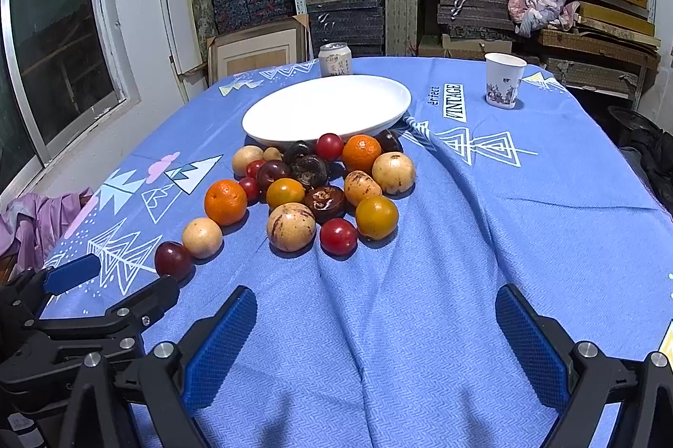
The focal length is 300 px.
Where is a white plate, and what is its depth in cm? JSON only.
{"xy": [346, 106], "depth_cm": 46.8}
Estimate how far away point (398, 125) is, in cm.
41.8
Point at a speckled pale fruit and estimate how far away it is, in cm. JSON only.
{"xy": [202, 235], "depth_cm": 24.2}
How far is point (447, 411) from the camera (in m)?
0.144
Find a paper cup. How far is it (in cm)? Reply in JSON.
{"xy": [504, 68], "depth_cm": 40.0}
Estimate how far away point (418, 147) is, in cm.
37.0
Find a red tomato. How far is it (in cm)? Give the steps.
Location: (339, 235)
Opposite edges: (319, 237), (357, 237)
Apparent span = 357 - 319 = 38 px
Physical span: about 3.2 cm
Distance = focal length * physical span / apparent span = 300 * 3.2 / 38 = 25.3 cm
